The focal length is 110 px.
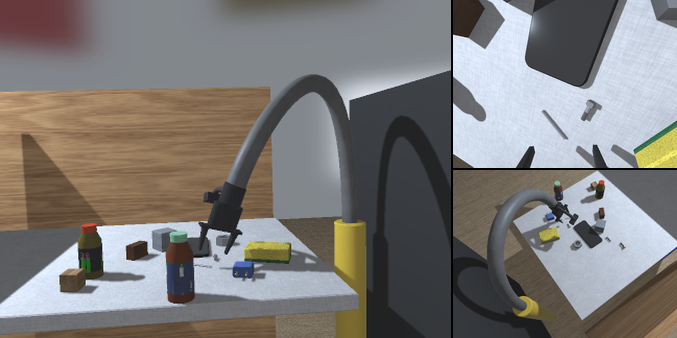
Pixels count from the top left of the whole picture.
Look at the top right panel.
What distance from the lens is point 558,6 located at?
0.113m

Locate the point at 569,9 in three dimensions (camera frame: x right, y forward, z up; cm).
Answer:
(0.6, 10.9, 6.8)

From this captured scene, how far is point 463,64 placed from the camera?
188mm

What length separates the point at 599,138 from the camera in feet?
0.404

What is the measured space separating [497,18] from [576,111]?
147mm

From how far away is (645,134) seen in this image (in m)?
0.103

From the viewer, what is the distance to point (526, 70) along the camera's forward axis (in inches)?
5.80

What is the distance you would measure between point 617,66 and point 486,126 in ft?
0.723

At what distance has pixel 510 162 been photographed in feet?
0.619

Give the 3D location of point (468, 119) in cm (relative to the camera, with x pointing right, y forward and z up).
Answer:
(-16.7, 20.9, -6.5)

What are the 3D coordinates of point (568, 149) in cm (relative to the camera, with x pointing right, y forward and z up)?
(0.6, 14.2, -8.9)

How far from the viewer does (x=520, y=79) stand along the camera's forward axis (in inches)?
6.03

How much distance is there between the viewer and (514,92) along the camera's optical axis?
6.31 inches

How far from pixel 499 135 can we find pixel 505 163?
5.6 centimetres

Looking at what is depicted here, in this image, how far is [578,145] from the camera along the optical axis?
135 mm
